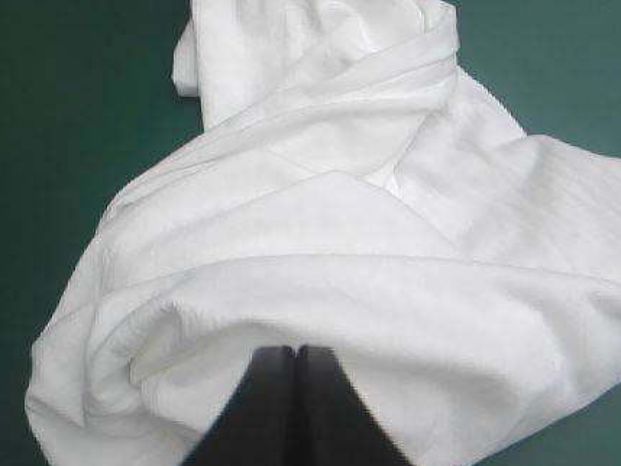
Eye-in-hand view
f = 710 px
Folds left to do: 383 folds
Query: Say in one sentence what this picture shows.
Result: A crumpled white piece of fabric lies on a dark green surface, with dark gripper fingers at the bottom edge.
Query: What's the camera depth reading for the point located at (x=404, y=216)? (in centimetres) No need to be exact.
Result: About 31 centimetres.
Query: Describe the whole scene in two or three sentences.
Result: A white piece of fabric lies bunched up in loose folds and fills most of the view. The surface around it is plain dark green. The black tips of a gripper come into view at the bottom, in front of the fabric.
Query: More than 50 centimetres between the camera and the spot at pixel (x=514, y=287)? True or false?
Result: False.
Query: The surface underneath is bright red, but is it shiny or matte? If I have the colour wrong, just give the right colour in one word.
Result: Green
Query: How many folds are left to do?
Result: 383 folds
